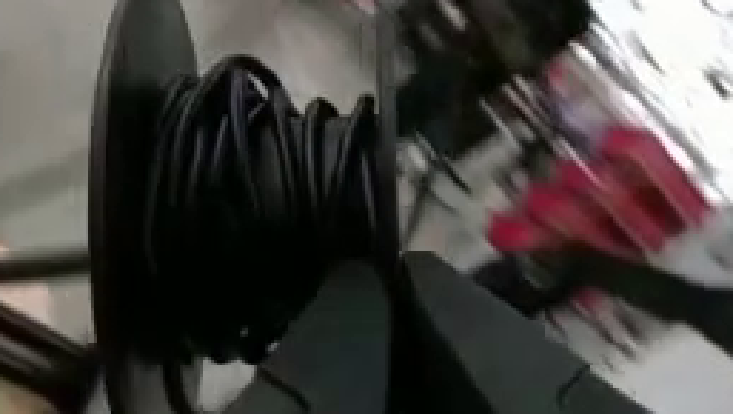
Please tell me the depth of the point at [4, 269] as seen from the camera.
78.7 cm
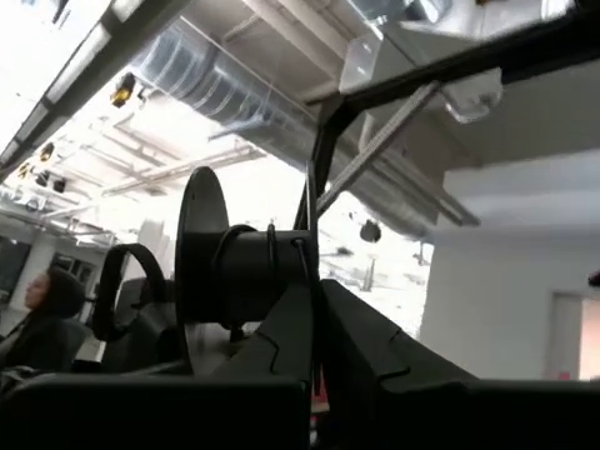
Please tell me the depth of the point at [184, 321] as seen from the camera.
11.6 cm
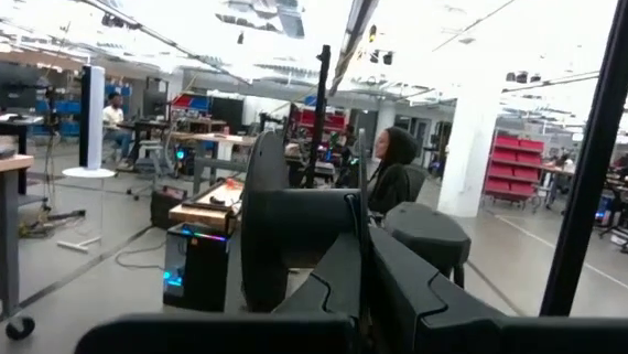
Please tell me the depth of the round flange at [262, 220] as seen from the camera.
12.7 cm
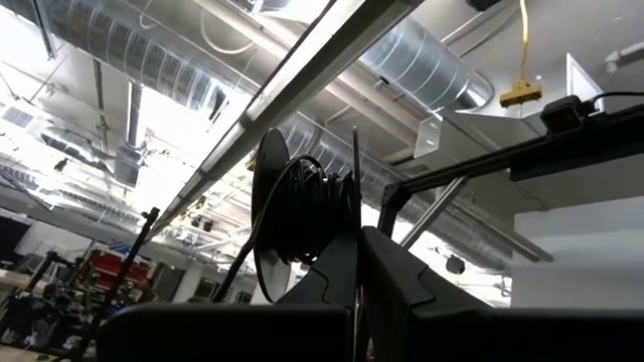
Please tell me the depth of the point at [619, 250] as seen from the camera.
285.8 cm
